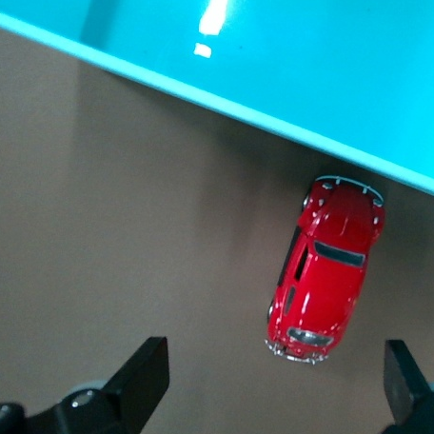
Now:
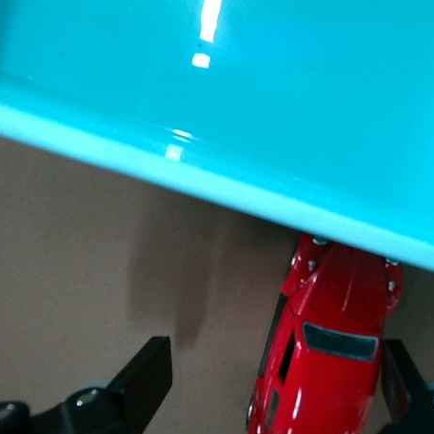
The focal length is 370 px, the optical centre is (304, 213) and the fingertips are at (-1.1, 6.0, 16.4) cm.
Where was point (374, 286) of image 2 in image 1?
[364, 219]
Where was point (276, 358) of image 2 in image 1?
[292, 267]
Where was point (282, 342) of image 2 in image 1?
[297, 257]
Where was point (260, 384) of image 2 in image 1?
[279, 290]
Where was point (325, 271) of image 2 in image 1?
[331, 207]
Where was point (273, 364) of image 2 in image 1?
[290, 272]
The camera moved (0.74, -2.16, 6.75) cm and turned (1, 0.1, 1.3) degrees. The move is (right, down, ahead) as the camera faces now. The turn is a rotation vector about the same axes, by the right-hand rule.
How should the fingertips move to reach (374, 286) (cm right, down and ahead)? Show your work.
Same point in image 1: (364, 219)
Lens distortion: small
With the camera's turn undone = (364, 219) rotated by (-1, -0.1, -1.3) degrees = (364, 224)
Disparity in y = 224 - 286 = -62 px
Pixels from centre = 224 - 213 = 11 px
Depth = (focal length * move down - pixels from centre * move ahead) / disparity = (370 * (-2.16) - 11 * 6.75) / (-62) = (-799.2 - 74.25) / (-62) = -873.45 / (-62) = 14.1 cm
Right of the camera = (x - centre x) * depth / focal length = (374 - 304) * 14.1 / 370 = 2.7 cm
Down from the camera = (y - centre y) * depth / focal length = (286 - 213) * 14.1 / 370 = 2.8 cm
Offset = (right, down, depth) - fingertips = (2.7, 2.8, 14.1) - (-1.1, 6.0, 16.4) = (3.8, -3.2, -2.3) cm
Would the fingertips close on that exact spot? no
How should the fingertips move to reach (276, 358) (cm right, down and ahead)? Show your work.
Same point in image 1: (292, 267)
Lens distortion: small
With the camera's turn undone = (292, 267) rotated by (-1, -0.1, -1.3) degrees = (293, 274)
Disparity in y = 274 - 358 = -84 px
Pixels from centre = 274 - 213 = 61 px
Depth = (focal length * move down - pixels from centre * move ahead) / disparity = (370 * (-2.16) - 61 * 6.75) / (-84) = (-799.2 - 411.75) / (-84) = -1210.95 / (-84) = 14.4 cm
Right of the camera = (x - centre x) * depth / focal length = (276 - 304) * 14.4 / 370 = -1.1 cm
Down from the camera = (y - centre y) * depth / focal length = (358 - 213) * 14.4 / 370 = 5.6 cm
Offset = (right, down, depth) - fingertips = (-1.1, 5.6, 14.4) - (-1.1, 6.0, 16.4) = (0.0, -0.4, -2.0) cm
Would the fingertips close on that exact spot? yes
